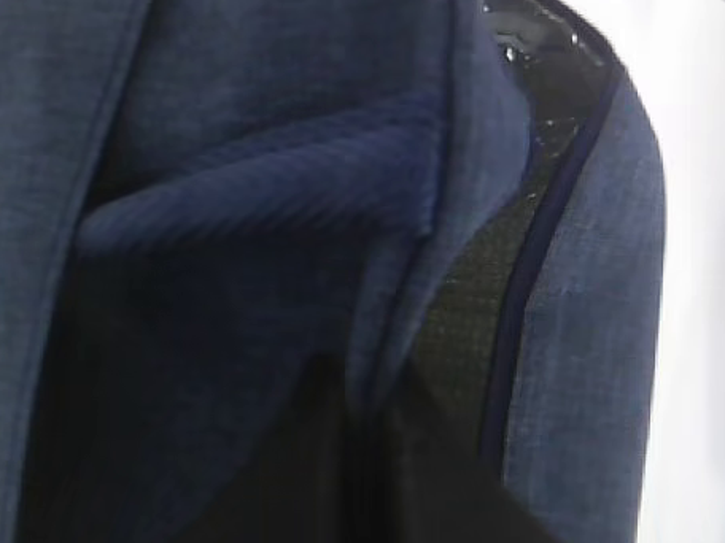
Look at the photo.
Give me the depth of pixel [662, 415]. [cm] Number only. 51.2
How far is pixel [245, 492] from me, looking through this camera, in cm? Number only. 8.2
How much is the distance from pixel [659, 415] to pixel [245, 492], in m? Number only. 0.476
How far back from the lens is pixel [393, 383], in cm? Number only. 10.6
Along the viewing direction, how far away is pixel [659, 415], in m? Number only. 0.509
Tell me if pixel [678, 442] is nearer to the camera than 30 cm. Nope.
